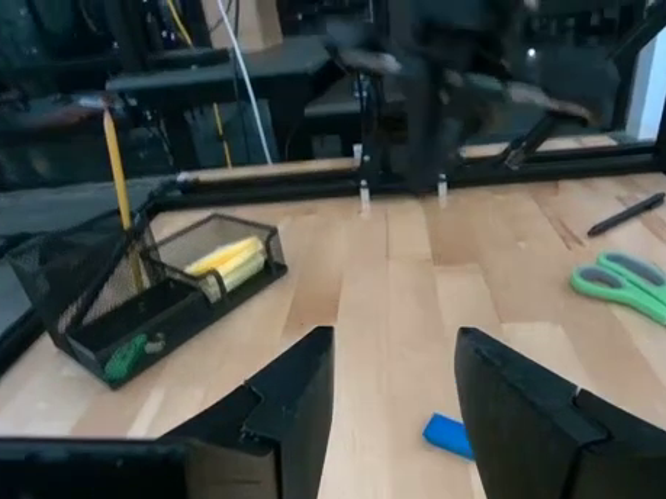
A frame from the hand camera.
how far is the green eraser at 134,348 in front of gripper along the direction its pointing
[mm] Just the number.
236
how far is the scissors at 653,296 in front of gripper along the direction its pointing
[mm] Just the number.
262
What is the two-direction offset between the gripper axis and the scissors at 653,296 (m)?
0.239 right / 0.102 down
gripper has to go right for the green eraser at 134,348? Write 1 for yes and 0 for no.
0
